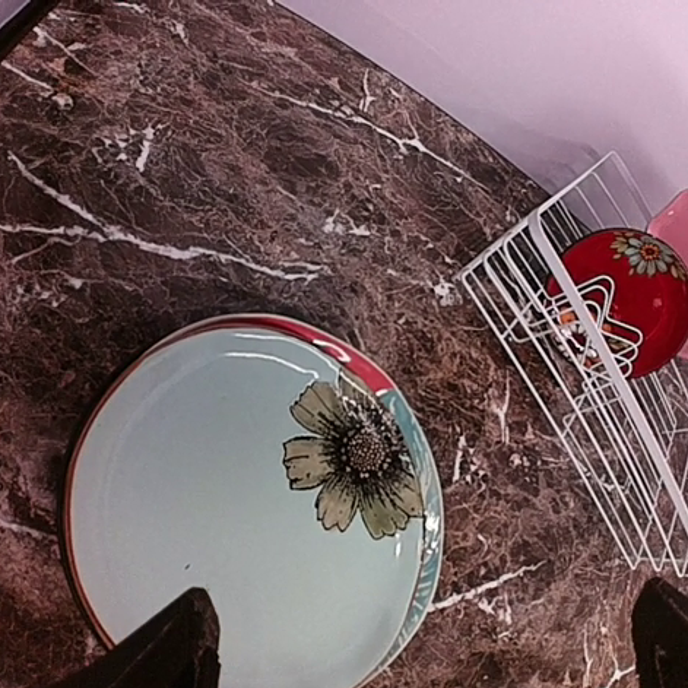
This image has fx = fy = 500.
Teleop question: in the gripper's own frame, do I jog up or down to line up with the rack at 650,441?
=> down
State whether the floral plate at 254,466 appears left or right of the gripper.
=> left
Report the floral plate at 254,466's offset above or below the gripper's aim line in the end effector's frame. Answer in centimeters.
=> down 6.5 centimeters
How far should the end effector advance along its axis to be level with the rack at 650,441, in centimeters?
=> 24.7 centimeters
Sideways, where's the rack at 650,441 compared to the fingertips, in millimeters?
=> right 185 millimeters
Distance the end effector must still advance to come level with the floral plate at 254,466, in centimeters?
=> 13.5 centimeters
